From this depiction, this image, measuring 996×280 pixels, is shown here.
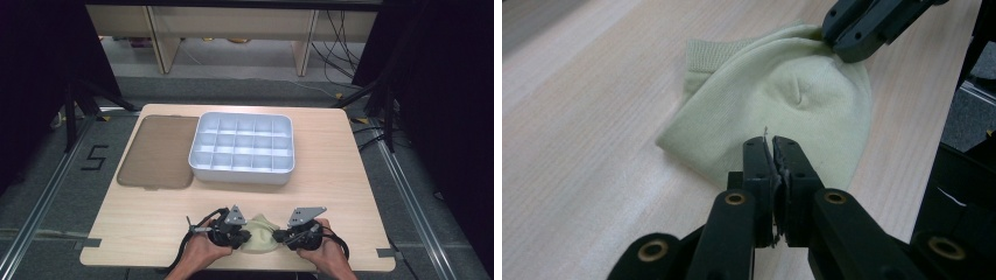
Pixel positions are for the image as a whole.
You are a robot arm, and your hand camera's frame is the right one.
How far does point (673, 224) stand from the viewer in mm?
109

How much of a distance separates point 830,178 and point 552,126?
0.422ft

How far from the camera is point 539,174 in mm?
110

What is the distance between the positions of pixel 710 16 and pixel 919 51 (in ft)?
0.44

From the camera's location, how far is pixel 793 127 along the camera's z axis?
0.11m

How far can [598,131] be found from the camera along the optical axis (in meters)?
0.12

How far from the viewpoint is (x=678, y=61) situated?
0.14 metres

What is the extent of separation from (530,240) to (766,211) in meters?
0.10

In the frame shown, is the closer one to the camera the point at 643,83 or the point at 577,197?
the point at 577,197

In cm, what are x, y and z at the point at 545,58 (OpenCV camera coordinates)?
(-10.5, -4.2, 13.0)

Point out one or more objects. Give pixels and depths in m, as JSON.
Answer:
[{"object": "pale yellow-green sock", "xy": [782, 92], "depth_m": 0.113}]

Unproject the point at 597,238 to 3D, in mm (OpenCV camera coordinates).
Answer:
(-63, 41, 104)

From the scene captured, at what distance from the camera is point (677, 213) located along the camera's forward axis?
11.1 centimetres

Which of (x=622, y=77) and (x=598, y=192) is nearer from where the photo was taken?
(x=598, y=192)

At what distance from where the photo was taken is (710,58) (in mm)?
138

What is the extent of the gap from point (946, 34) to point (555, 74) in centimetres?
23.8

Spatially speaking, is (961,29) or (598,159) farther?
(961,29)

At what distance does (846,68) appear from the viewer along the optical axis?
0.404 feet
